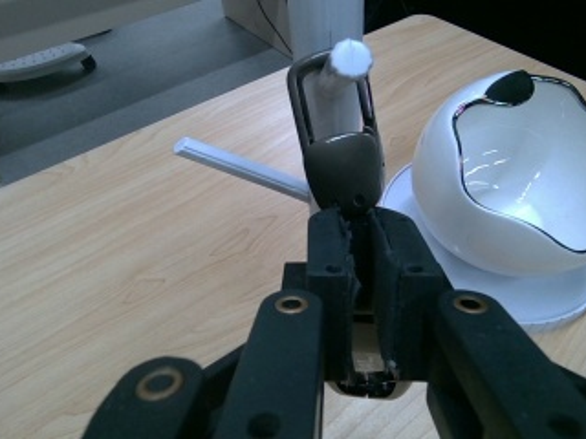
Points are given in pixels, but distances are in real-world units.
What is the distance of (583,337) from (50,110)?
174.8 cm

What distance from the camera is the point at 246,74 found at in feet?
5.249

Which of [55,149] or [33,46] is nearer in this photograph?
[33,46]

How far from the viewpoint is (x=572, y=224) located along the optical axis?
255mm

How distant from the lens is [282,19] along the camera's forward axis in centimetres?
161.6

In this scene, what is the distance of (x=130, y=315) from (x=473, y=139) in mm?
269

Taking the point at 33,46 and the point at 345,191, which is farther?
the point at 33,46

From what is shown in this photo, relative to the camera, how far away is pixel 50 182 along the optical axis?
0.379 m

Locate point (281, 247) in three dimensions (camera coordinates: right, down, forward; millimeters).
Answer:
(-9, 22, 310)

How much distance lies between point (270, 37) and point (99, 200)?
158.8cm

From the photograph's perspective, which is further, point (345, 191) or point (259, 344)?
point (345, 191)

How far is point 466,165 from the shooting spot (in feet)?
0.945

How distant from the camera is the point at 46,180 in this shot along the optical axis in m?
0.381

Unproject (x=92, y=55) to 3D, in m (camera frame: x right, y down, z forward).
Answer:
(-0.865, -0.710, 1.765)

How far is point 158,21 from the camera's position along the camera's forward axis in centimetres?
195.1

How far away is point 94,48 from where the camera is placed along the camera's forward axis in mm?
1816

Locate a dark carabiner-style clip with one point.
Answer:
[341, 150]

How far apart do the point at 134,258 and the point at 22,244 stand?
3.88 inches

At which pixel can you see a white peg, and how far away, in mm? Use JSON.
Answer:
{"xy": [350, 61], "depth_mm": 85}
